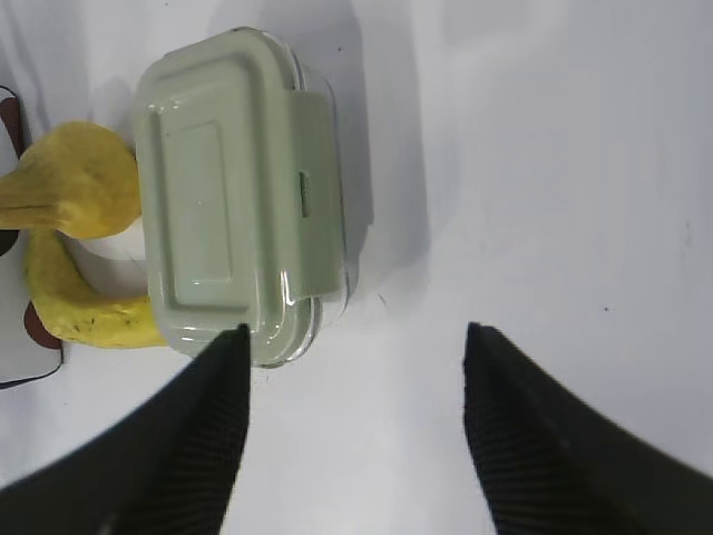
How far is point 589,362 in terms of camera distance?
0.696 ft

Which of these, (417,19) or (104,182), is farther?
(104,182)

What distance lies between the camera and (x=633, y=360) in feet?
0.667

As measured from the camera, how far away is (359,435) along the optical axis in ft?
0.912

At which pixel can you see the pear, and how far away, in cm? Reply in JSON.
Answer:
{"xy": [72, 185], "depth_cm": 31.9}

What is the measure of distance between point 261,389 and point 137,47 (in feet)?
0.758

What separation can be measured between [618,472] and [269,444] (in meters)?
0.275

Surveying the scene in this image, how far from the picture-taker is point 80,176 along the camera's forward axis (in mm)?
321

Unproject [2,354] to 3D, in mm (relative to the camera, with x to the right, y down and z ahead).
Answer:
(-260, 79, 402)

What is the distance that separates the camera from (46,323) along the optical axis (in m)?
0.374

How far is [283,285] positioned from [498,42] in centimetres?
13.1

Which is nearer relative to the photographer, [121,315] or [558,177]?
[558,177]

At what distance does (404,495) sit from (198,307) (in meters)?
0.134

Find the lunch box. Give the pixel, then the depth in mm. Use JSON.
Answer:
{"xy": [241, 190], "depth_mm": 228}

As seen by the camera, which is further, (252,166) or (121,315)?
(121,315)

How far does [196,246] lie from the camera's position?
0.813 feet

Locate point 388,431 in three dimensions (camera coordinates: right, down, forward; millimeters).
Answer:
(14, 90, 268)

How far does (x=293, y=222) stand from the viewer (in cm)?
22.0

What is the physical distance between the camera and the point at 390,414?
0.875ft
